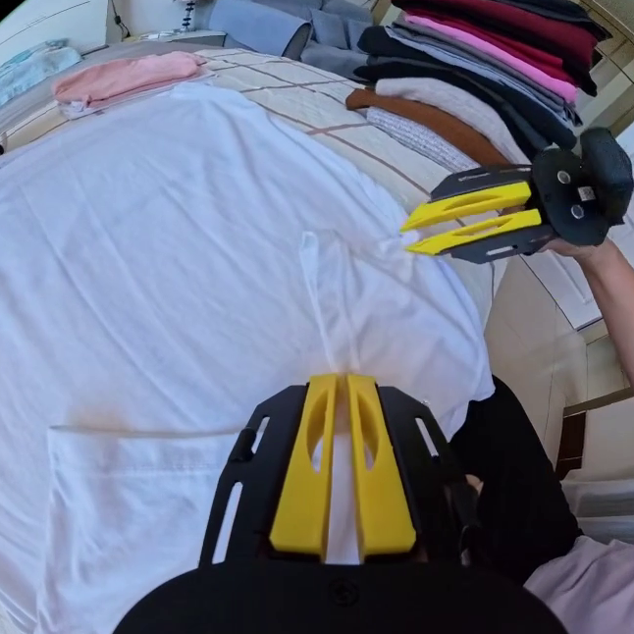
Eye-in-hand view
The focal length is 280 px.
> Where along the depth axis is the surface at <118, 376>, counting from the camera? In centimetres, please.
The range from the camera to the surface at <118, 376> is 13.8 cm.
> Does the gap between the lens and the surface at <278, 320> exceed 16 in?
no
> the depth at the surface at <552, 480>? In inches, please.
From the lens, the surface at <552, 480> is about 10.1 in away.
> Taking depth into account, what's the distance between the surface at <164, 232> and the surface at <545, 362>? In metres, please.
The surface at <164, 232> and the surface at <545, 362> sit about 1.842 m from each other.
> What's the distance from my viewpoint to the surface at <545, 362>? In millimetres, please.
The range from the camera to the surface at <545, 362> is 1280 mm.
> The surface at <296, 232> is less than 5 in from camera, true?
no
